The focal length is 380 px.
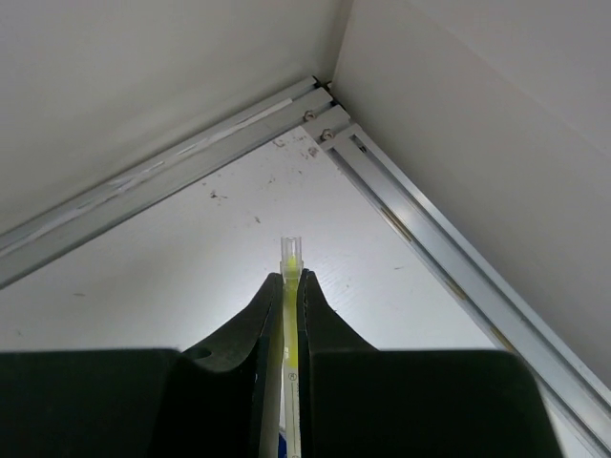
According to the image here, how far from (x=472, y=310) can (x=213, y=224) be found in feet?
0.785

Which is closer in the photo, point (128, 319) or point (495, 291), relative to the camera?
point (128, 319)

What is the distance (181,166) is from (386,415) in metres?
0.348

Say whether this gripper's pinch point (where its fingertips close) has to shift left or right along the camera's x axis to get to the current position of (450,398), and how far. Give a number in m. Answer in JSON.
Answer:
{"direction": "right", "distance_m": 0.017}

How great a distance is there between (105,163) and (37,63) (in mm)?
113

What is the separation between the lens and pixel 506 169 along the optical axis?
0.296 metres

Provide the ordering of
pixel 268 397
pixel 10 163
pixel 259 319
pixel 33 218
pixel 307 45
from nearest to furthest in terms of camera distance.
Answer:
pixel 268 397, pixel 259 319, pixel 10 163, pixel 33 218, pixel 307 45

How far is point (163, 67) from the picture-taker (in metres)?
0.275

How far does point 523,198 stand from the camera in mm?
298

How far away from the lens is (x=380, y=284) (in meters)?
0.316

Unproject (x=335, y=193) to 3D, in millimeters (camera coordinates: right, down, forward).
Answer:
(26, -35, 348)

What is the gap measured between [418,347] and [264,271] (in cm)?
13.7

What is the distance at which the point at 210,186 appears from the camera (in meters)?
0.337

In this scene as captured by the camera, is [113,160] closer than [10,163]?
No

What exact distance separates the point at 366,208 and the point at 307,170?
6.5 centimetres

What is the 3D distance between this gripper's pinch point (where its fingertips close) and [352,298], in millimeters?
169

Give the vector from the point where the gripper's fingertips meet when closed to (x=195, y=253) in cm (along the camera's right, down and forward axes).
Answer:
(-8.7, -0.1, 16.1)

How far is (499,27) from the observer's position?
23.6 cm

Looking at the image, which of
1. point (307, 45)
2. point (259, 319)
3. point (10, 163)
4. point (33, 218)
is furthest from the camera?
point (307, 45)

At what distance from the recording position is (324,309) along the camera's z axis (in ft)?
0.336

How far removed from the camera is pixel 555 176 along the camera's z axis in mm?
265

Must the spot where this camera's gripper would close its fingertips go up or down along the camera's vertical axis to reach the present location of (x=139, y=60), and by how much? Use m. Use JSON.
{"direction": "up", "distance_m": 0.137}

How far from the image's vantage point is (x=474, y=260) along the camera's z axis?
1.155 ft

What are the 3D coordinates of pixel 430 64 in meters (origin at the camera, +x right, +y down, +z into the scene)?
(0.097, -0.133, 0.297)

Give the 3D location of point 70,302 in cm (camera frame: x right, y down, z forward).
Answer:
(-18.0, 5.4, 28.4)

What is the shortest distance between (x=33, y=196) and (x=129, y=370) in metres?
0.339
